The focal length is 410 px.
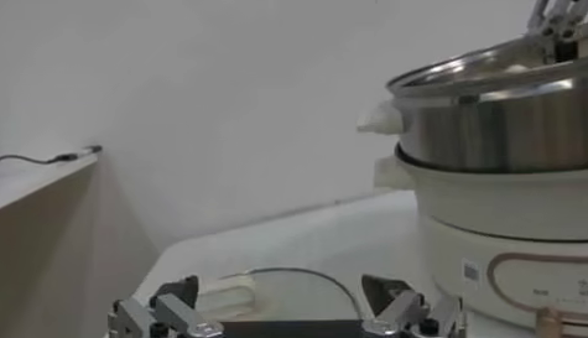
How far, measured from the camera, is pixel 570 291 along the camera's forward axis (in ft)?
1.027

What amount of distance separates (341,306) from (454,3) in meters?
0.527

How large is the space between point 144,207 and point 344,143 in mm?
405

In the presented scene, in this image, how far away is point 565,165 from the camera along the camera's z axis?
29.4 centimetres

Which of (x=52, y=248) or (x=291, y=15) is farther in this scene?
(x=52, y=248)

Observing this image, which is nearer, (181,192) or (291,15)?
(291,15)

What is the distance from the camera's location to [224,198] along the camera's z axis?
0.778 m

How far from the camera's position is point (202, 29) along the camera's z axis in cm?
70.2

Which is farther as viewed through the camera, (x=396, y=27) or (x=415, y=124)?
(x=396, y=27)

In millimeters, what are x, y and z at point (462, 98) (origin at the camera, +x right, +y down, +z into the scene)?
(126, -53, 322)

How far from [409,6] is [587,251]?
20.05 inches

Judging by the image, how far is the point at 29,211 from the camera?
777 mm

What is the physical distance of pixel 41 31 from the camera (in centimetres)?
69.9

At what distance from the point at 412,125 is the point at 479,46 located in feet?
1.371

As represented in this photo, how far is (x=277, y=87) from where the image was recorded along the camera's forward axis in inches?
28.64

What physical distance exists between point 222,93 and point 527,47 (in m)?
0.457

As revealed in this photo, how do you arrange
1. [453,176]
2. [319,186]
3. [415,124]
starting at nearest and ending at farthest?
[453,176] → [415,124] → [319,186]

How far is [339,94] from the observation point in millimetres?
732

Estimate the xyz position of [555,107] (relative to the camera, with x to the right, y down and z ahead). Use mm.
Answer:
(172, -40, 288)

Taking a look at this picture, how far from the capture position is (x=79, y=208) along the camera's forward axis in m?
0.779

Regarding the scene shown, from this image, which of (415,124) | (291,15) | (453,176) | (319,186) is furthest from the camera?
(319,186)

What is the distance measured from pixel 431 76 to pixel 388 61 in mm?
233

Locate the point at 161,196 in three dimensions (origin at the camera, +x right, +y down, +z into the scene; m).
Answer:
(-0.259, 0.053, 0.775)
